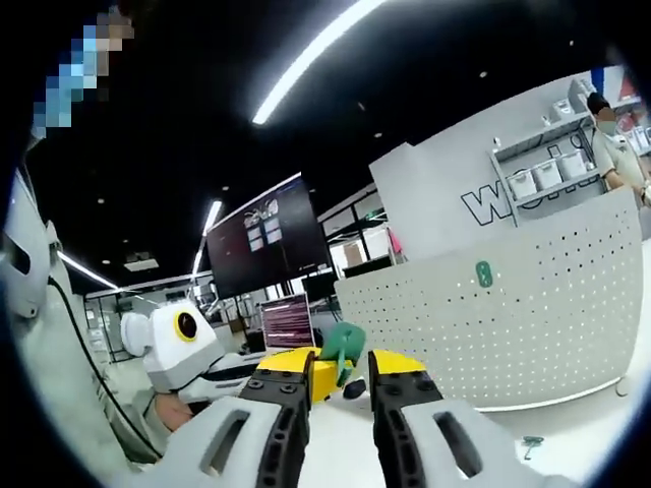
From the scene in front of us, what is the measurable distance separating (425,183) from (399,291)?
2.58m

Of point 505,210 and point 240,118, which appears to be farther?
point 505,210

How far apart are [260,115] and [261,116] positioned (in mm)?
16

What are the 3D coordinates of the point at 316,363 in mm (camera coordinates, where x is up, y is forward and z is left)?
(-72, 122, 14)

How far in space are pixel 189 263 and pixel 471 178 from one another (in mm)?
6309

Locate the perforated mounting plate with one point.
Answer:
(529, 305)

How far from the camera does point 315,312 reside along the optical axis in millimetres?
2720

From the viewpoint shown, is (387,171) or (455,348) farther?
(387,171)

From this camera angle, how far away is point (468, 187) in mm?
2300

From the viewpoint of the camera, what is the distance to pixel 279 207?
0.75 m

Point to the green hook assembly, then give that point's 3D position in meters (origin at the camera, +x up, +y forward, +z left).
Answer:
(342, 348), at (-0.061, 0.125, -0.002)

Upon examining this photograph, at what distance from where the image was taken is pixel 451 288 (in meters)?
0.34

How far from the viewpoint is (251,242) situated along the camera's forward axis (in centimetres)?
79.8

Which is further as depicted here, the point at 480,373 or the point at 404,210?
the point at 404,210

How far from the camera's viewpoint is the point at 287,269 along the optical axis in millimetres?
741

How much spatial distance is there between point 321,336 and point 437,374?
233.8cm

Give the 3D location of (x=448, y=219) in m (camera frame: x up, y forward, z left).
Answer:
(0.401, 2.545, -1.430)

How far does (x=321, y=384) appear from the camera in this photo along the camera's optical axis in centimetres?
10.9

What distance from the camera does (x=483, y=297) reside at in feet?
0.98
